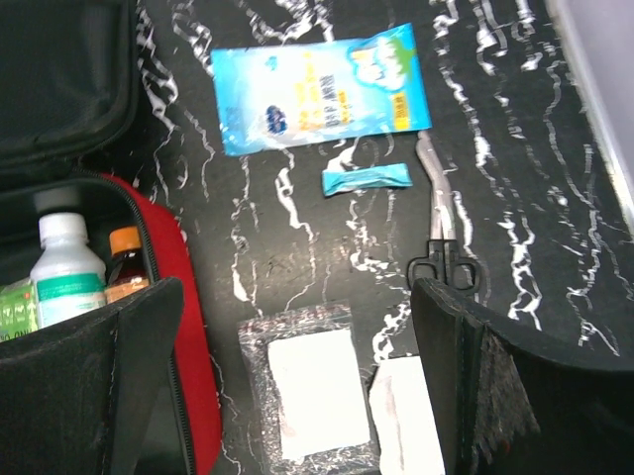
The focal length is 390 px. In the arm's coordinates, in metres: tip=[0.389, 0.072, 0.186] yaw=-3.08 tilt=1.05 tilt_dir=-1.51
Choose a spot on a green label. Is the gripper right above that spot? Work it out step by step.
Green label: pixel (55, 287)
Where the gripper would land: (299, 296)
Offset right in the image ~ -0.161 m
Offset up in the image ~ 0.004 m
Image right, in the arm's axes = (cos(yaw), sin(yaw)) = (cos(-3.08), sin(-3.08)) = (-0.998, -0.062)
Image up, in the arm's axes = (-sin(yaw), cos(yaw)) = (0.062, -0.998)
Move = offset right * image right + offset up * image up = -0.161 * (-0.998, -0.062) + 0.004 * (0.062, -0.998) = (0.161, 0.006) m
Goal = tip + move = (0.389, 0.072) + (0.161, 0.006) = (0.550, 0.078) m
Length of the move = sqrt(0.161**2 + 0.006**2) = 0.161 m
Lined up (within 0.02 m)? 0.161 >= 0.02, so no
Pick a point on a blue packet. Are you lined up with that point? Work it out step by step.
Blue packet: pixel (289, 94)
Where the gripper would land: (299, 296)
Offset right in the image ~ -0.009 m
Offset up in the image ~ 0.167 m
Image right, in the arm's axes = (cos(yaw), sin(yaw)) = (cos(-3.08), sin(-3.08)) = (-0.998, -0.062)
Image up, in the arm's axes = (-sin(yaw), cos(yaw)) = (0.062, -0.998)
Move = offset right * image right + offset up * image up = -0.009 * (-0.998, -0.062) + 0.167 * (0.062, -0.998) = (0.019, -0.166) m
Goal = tip + move = (0.389, 0.072) + (0.019, -0.166) = (0.408, -0.094) m
Length of the move = sqrt(0.019**2 + (-0.166)**2) = 0.167 m
Lined up (within 0.02 m)? 0.167 >= 0.02, so no
